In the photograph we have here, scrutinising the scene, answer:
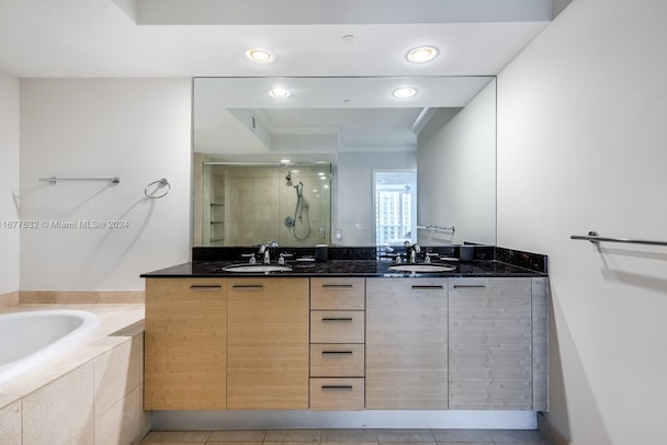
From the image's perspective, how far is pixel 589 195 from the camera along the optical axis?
1331mm

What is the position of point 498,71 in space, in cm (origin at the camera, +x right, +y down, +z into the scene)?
(112, -102, 210)

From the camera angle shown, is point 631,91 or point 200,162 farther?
point 200,162

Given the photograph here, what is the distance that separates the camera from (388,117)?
2.32 meters

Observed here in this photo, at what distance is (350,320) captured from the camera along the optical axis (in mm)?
1649

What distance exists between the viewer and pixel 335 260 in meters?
2.31

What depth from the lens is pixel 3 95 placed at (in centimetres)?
213

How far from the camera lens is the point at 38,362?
130cm

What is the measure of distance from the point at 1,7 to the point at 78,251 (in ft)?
4.71

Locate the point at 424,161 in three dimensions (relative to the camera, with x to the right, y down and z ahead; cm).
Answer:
(69, -46, 237)

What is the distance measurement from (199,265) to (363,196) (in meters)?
1.25

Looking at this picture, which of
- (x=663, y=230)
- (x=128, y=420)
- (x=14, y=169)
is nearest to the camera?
(x=663, y=230)

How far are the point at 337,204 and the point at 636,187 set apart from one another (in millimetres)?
1638

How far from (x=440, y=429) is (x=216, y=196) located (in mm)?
2067

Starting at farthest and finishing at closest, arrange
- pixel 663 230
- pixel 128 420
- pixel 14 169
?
pixel 14 169, pixel 128 420, pixel 663 230

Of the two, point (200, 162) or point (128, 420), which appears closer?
point (128, 420)

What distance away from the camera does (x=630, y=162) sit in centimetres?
115

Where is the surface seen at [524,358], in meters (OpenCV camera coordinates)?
(1.01, 0.72, 1.62)

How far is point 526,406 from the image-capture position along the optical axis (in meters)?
1.61

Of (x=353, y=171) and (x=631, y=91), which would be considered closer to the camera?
(x=631, y=91)

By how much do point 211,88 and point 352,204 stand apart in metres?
1.31

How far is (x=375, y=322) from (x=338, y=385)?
382mm

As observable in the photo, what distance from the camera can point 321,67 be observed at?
202cm
